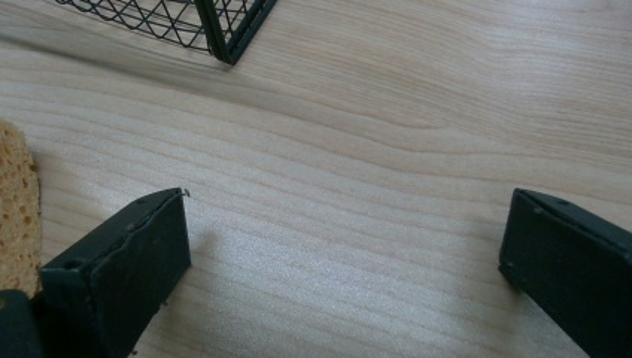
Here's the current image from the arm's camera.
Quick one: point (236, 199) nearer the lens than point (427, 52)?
yes
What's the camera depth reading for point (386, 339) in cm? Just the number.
8.6
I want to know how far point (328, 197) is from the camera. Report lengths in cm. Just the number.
10.5
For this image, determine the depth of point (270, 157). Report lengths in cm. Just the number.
11.2
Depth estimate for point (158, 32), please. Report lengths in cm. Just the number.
14.0
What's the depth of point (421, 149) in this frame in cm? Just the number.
11.2
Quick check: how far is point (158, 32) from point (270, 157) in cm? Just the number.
8.2
